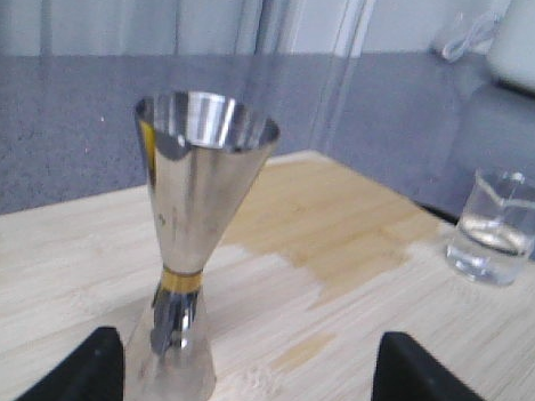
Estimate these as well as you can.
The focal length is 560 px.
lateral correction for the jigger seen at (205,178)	left
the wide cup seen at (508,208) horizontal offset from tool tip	right by 15.1 cm
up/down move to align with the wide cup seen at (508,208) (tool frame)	down by 4.4 cm
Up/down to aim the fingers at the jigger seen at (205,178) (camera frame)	up
